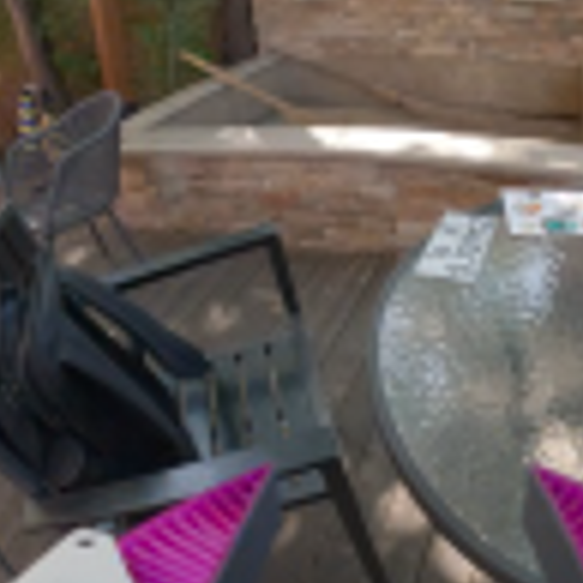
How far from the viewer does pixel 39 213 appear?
2022mm

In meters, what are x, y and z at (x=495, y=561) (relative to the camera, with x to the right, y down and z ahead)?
(0.159, 0.228, 0.372)

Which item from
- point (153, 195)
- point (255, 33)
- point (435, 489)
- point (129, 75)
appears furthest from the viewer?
point (255, 33)

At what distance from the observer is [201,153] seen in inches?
84.84

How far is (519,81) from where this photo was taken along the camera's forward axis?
2.955m

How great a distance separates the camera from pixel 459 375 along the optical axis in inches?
21.50

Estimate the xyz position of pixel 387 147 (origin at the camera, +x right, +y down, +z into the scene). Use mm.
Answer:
(328, -511, 1789)

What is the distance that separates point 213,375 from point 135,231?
174.6 cm

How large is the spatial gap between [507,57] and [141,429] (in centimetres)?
317.7

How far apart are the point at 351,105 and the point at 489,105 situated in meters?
0.975

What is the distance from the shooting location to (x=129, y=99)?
11.215 feet

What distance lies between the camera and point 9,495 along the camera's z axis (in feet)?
4.622

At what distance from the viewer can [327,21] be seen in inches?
132.10

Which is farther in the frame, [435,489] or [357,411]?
[357,411]

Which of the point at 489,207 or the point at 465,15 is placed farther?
the point at 465,15

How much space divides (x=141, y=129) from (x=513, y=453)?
8.562 feet

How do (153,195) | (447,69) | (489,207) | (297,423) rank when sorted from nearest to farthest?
(489,207) < (297,423) < (153,195) < (447,69)

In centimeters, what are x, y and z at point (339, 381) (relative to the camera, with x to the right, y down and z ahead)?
(14.3, 27.8, 161.0)

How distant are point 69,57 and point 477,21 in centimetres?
317.3

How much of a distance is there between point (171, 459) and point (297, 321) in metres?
0.472

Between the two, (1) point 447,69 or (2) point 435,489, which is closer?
(2) point 435,489

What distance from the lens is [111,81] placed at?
3.214 metres

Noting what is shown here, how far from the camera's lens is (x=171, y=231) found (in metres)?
2.537
